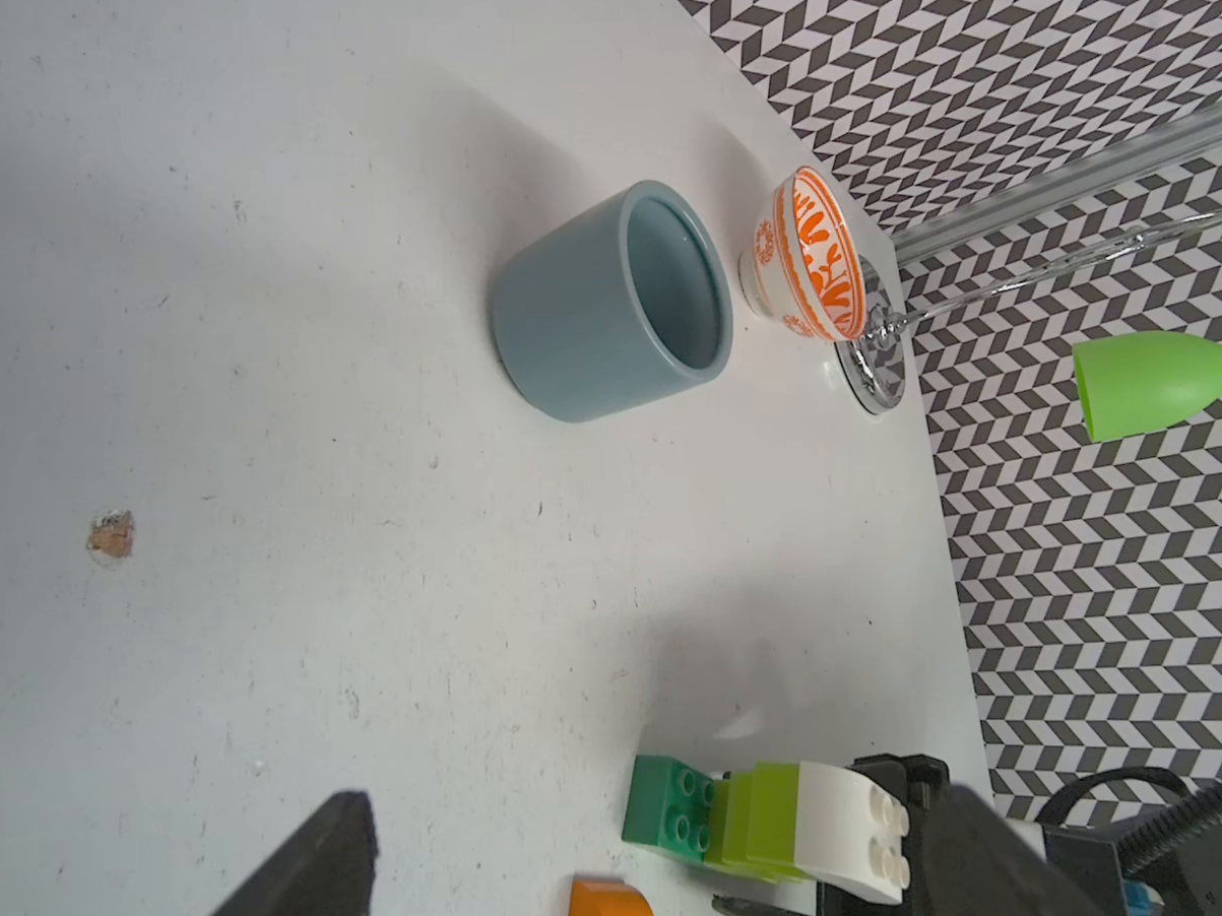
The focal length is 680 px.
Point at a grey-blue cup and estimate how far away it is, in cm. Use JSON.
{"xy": [608, 299], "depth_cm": 24.5}
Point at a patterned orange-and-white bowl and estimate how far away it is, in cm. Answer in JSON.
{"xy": [798, 260], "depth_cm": 43.0}
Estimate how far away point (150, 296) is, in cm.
18.7
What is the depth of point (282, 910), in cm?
6.8
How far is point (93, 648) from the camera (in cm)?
16.1
